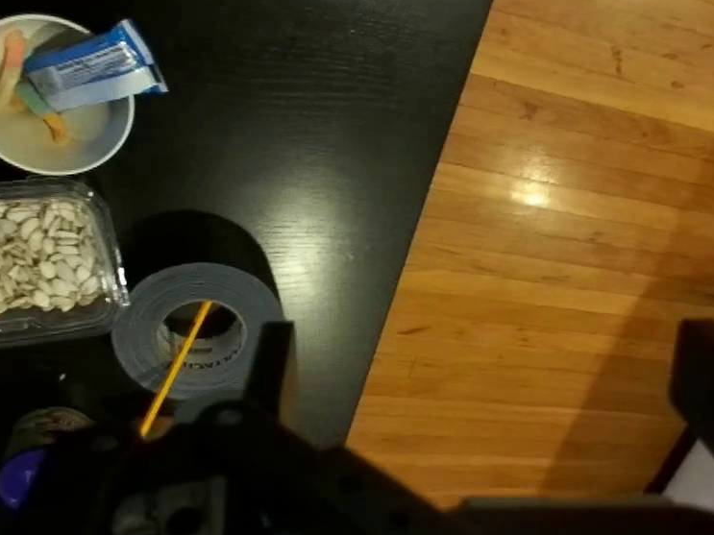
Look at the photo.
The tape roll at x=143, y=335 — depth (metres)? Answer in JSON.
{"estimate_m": 0.63}
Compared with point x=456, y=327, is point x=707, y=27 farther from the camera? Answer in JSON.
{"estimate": false}
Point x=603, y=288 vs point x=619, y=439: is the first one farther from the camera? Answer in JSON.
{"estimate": false}
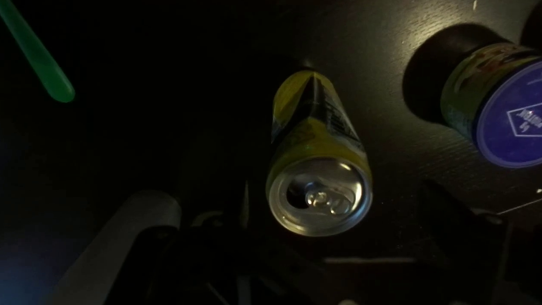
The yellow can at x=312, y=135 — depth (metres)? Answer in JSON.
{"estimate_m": 0.17}
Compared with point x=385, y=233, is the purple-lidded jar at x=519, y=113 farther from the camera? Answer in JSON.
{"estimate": false}
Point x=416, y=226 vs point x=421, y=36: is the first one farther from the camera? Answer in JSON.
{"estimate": true}
